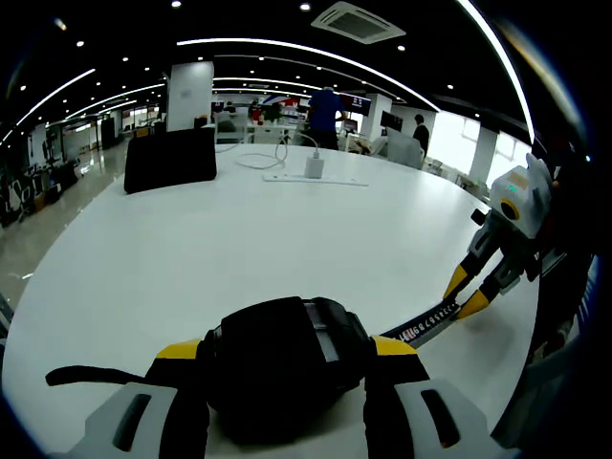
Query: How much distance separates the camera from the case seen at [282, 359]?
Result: 5.9 cm.
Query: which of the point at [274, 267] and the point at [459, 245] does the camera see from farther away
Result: The point at [459, 245].
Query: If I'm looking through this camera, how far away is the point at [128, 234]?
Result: 22.7 cm.
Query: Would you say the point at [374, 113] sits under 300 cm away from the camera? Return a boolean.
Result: False
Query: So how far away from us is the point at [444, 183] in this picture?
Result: 107.7 cm.
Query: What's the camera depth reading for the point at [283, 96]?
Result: 544.7 cm.
